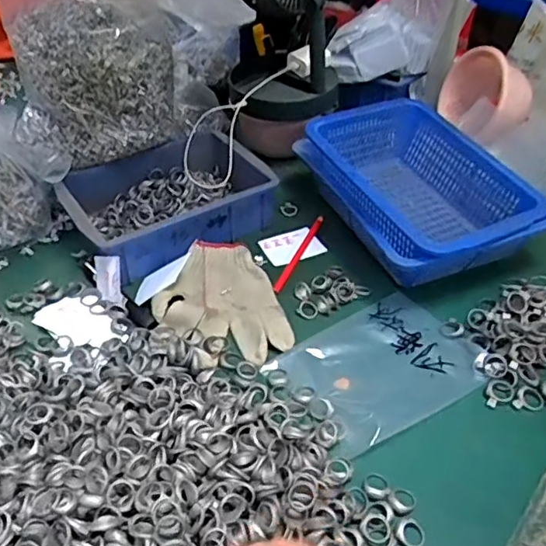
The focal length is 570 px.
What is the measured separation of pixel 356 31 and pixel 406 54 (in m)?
0.11

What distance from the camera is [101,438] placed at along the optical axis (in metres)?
0.49

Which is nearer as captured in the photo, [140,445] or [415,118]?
[140,445]

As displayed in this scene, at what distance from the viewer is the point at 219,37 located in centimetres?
112.4

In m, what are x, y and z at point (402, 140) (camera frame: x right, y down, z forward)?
(0.183, -0.187, 0.804)

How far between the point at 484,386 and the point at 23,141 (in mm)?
633

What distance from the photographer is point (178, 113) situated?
947mm

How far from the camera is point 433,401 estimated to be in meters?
0.55

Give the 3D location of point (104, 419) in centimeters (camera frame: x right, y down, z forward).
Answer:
(-14.8, 12.9, 50.6)

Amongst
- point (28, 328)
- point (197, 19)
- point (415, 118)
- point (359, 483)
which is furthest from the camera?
point (197, 19)

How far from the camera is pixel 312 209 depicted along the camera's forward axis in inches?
31.41

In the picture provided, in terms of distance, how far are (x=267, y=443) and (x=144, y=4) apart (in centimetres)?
60.9

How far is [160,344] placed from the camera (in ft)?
1.94

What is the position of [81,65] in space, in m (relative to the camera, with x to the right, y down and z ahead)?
(-0.235, -0.254, 0.702)

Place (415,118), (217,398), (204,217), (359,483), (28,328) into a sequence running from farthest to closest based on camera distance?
(415,118), (204,217), (28,328), (217,398), (359,483)

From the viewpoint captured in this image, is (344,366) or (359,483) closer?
(359,483)

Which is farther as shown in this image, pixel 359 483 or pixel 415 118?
pixel 415 118

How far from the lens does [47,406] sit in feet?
1.70

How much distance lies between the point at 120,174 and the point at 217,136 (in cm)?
15.5

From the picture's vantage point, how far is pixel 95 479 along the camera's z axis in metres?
0.46

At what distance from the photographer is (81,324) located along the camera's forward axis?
636 mm

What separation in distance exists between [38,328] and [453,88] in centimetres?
76.8

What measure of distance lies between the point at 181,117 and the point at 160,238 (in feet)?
1.12
